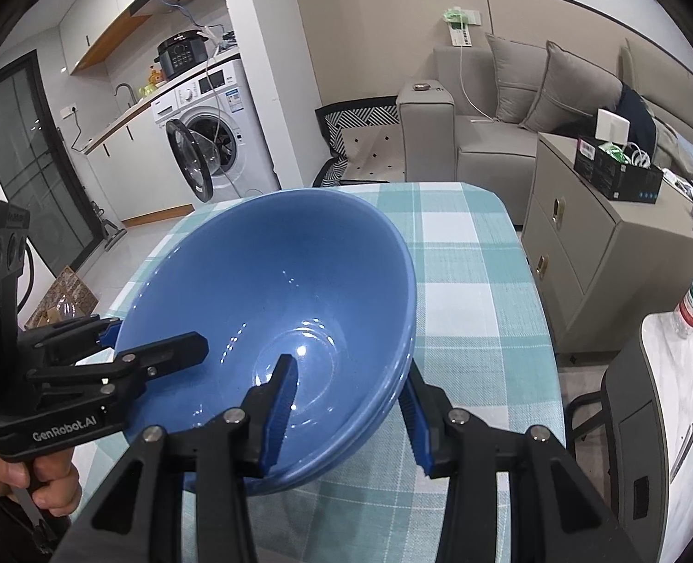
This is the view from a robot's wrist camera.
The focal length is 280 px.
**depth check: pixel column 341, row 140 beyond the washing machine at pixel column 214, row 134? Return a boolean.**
True

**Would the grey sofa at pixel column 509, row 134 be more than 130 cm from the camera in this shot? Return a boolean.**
False

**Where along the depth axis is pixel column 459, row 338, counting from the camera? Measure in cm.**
Its depth is about 26.2 cm.

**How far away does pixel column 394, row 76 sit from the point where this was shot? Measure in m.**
It's about 1.290 m away.

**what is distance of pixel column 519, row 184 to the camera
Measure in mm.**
I'd estimate 836 mm.

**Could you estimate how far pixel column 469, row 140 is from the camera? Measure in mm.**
884 mm, roughly.

